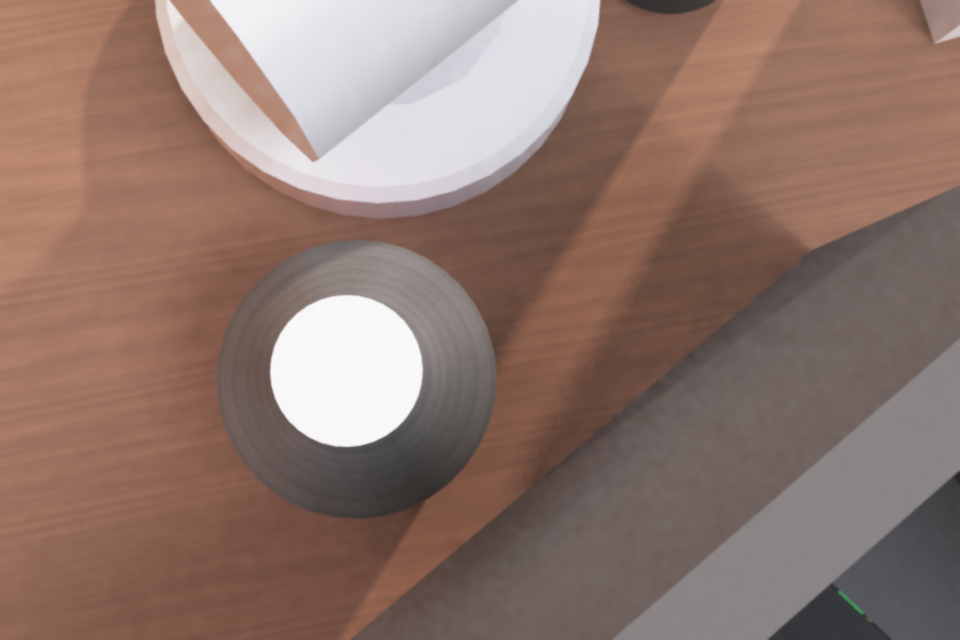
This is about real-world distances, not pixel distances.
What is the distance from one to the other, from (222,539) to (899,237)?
218mm

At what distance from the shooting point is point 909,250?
255 millimetres

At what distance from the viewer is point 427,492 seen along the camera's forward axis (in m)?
0.279

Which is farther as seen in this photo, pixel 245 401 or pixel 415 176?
pixel 415 176

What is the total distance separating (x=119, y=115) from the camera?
15.04 inches

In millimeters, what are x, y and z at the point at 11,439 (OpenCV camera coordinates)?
(-145, 37, 372)

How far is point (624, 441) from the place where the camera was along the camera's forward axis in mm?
315

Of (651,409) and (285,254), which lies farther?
(285,254)

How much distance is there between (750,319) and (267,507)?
158 millimetres

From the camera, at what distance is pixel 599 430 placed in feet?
1.239

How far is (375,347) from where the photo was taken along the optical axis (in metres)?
0.241

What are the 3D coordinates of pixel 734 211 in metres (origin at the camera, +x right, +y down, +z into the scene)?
(0.082, -0.035, 0.390)

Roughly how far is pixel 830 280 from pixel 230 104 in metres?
0.175

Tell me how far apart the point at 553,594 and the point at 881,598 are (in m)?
0.206

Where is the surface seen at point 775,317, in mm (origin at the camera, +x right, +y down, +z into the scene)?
(77, -1, 313)

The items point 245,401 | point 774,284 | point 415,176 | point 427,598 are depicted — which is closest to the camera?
point 245,401

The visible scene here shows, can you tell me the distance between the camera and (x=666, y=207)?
1.275 feet

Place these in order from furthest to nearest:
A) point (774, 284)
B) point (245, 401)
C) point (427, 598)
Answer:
point (774, 284)
point (427, 598)
point (245, 401)

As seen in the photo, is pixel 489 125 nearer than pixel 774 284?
Yes

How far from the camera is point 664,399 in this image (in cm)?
33.0

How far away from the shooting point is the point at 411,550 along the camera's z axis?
1.231ft

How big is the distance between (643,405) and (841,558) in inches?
7.54

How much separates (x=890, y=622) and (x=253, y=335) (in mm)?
228
